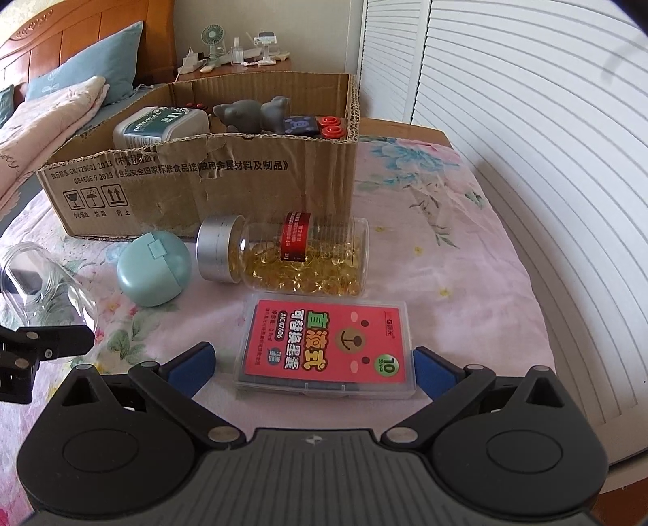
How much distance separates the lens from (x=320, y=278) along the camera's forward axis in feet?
0.554

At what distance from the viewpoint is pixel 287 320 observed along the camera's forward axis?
0.509 ft

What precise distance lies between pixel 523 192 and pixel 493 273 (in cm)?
24.4

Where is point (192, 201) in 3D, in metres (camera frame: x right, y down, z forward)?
(-0.078, -0.048, 0.177)

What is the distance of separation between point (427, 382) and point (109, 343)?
0.176 meters

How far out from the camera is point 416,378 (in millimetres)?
134

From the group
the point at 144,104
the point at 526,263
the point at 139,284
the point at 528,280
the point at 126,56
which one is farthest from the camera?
the point at 126,56

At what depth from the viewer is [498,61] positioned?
1.006 feet

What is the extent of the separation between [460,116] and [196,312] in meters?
0.545

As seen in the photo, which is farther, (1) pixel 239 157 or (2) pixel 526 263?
(2) pixel 526 263

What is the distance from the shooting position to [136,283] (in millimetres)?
158

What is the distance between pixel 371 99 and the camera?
106.0 centimetres

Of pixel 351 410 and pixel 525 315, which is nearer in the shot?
pixel 351 410

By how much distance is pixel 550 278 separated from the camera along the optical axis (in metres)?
0.294

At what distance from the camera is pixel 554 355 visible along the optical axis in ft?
0.922

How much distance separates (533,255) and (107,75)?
137.2 centimetres

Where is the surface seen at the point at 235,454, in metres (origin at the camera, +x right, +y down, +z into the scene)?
(-0.015, 0.033, 0.048)

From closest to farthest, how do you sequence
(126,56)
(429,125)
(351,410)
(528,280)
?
(351,410), (528,280), (429,125), (126,56)

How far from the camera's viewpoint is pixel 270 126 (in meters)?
0.268

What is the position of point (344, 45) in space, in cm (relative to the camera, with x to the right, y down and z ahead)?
(14.2, -109.8, 112.0)

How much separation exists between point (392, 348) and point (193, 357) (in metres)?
0.094

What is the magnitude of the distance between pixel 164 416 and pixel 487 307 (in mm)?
180
